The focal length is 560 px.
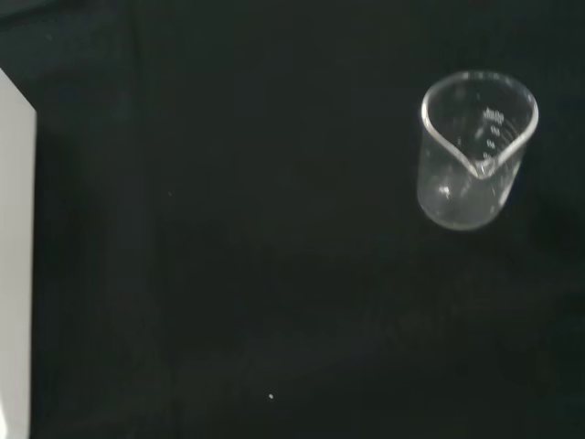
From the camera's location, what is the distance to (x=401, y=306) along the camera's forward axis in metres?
0.303

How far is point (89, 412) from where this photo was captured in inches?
11.54

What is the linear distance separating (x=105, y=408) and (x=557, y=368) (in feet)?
0.753

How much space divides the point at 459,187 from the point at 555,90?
0.134m

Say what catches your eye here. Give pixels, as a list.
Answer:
- beaker [475,152]

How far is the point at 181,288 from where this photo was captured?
323 millimetres

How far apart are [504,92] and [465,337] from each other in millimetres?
127

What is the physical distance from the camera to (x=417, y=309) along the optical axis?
0.988 feet

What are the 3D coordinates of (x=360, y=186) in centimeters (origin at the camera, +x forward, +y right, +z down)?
(34.6, 4.1, -2.1)

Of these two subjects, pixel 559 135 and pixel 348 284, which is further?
pixel 559 135

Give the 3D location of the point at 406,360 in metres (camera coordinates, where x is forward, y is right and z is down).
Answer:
(0.288, 0.057, 0.072)

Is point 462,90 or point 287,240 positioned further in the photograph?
point 287,240

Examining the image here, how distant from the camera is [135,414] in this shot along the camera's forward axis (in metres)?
0.290

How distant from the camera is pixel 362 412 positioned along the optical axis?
0.910ft

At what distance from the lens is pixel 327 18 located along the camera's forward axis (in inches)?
16.79

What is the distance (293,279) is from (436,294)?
3.11 inches

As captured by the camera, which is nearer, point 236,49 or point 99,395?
point 99,395

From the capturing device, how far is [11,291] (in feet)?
0.993
